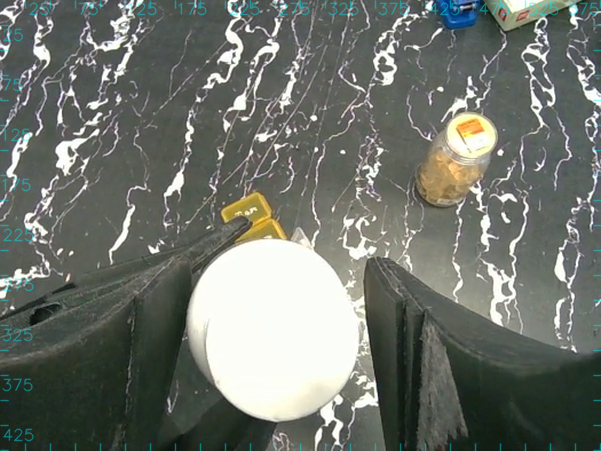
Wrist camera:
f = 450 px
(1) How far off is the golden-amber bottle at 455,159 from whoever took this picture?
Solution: Around 350 mm.
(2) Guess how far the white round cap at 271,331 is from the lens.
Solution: Maybe 112 mm.
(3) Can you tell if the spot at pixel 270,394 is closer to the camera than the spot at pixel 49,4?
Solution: yes
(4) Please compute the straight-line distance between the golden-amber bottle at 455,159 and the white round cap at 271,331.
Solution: ~281 mm
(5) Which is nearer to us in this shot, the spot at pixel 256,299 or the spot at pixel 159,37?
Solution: The spot at pixel 256,299 is nearer.
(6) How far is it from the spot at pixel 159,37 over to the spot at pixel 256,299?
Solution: About 479 mm.
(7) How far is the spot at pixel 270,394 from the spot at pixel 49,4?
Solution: My estimate is 595 mm.
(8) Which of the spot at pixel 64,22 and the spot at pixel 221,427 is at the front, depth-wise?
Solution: the spot at pixel 221,427
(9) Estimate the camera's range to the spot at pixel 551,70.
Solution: Close to 465 mm.
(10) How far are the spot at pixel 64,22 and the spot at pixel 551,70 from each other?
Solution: Around 548 mm.
